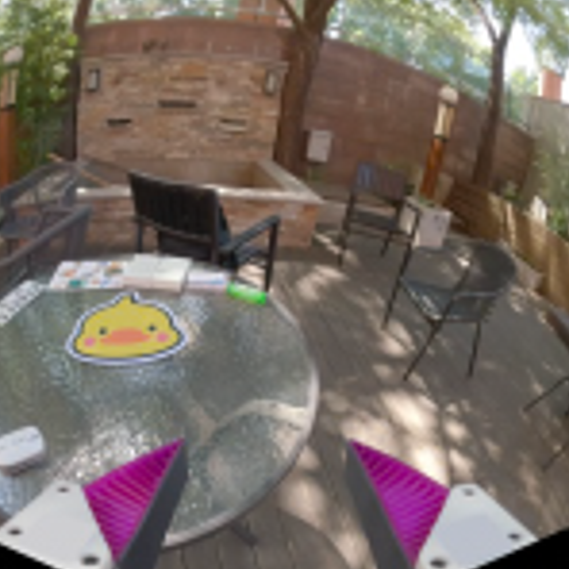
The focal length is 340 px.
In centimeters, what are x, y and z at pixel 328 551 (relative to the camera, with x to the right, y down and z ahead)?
(16.6, 88.5, 85.6)

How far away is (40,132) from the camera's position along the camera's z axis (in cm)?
272.9

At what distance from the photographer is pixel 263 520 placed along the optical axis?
3.078 ft

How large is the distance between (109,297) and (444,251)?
13.137 feet

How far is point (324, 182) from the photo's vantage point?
487.3 cm

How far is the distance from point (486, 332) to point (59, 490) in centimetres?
288.1

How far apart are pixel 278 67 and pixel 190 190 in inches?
138.03

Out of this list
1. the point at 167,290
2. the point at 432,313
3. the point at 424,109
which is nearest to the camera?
the point at 167,290

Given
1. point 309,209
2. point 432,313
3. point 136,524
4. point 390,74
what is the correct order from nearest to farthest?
point 136,524 → point 432,313 → point 309,209 → point 390,74

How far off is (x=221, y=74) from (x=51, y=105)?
2.07 m

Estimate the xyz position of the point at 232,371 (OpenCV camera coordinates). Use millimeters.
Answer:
(-93, 155, 589)

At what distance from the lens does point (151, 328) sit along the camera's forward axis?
25.56 inches

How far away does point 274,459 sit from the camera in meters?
0.45

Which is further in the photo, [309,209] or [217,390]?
[309,209]

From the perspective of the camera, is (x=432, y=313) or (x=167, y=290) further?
(x=432, y=313)

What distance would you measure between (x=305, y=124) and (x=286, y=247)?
2419 mm

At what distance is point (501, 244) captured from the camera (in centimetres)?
425.5

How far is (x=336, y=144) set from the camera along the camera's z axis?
4.63 meters

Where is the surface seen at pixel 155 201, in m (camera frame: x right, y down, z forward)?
(-0.528, -0.356, 1.305)

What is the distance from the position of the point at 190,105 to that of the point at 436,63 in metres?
3.94

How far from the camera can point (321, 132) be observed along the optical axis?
4.42m

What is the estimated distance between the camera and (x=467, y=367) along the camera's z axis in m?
1.92

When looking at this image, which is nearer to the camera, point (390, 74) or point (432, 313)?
point (432, 313)
